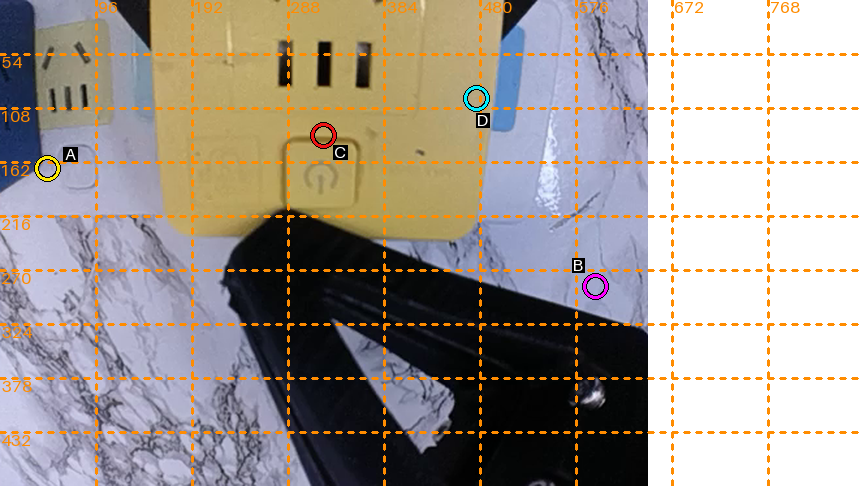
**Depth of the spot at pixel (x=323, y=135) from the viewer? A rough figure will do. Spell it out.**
Seven centimetres

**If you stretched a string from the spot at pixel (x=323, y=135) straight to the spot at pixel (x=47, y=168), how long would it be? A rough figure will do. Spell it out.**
Eleven centimetres

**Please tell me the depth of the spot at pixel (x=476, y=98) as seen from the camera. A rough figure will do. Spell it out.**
Seven centimetres

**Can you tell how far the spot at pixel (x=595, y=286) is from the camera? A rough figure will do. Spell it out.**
Nineteen centimetres

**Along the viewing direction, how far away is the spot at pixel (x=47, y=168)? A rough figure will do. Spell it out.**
Fourteen centimetres

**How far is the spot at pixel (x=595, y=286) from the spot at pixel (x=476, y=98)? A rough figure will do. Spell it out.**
Seventeen centimetres

